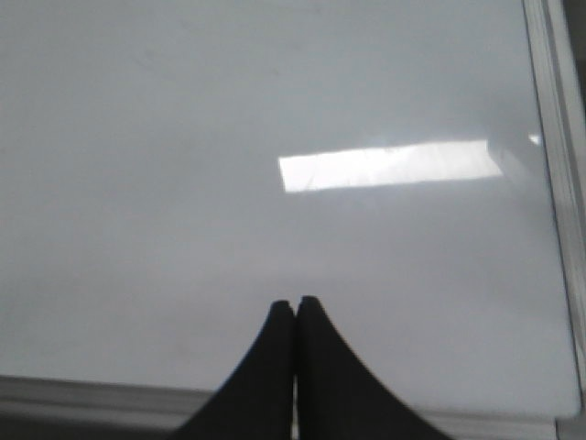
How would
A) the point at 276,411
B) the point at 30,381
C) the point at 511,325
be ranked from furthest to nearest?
the point at 30,381 → the point at 511,325 → the point at 276,411

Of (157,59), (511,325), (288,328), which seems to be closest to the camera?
(288,328)

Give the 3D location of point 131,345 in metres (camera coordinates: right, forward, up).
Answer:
(-0.082, 0.224, -0.067)

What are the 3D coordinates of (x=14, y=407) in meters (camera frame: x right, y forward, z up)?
(-0.136, 0.217, -0.095)

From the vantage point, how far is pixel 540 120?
0.776ft

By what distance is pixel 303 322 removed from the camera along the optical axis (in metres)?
0.10

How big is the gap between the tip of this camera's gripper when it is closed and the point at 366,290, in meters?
0.10

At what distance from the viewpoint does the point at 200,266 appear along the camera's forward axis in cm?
23.4

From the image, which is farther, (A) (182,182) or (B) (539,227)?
(A) (182,182)

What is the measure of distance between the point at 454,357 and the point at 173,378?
13.0cm

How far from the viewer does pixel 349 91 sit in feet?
0.84

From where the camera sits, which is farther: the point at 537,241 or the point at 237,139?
the point at 237,139

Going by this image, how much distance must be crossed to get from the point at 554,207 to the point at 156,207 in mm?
204

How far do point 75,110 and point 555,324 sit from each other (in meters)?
0.29

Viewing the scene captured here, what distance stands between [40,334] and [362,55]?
9.14 inches

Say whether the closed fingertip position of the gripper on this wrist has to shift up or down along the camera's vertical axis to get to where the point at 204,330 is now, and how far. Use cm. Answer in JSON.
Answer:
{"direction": "down", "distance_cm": 2.7}

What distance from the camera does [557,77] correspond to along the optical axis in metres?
0.24

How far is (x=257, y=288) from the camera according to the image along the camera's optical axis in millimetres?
225

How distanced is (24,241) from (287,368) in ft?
0.75

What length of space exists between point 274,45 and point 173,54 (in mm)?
65

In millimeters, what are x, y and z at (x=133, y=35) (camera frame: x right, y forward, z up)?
(-108, 298, 116)

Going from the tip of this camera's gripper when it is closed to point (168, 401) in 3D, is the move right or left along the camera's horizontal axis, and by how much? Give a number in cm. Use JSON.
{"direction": "left", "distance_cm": 6.0}

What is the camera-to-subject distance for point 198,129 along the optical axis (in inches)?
10.42

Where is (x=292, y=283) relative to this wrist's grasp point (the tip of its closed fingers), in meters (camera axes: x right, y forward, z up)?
(-0.003, 0.106, -0.005)

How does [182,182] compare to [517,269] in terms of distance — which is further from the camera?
[182,182]

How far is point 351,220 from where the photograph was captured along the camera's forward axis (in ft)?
0.76

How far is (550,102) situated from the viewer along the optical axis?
240 mm
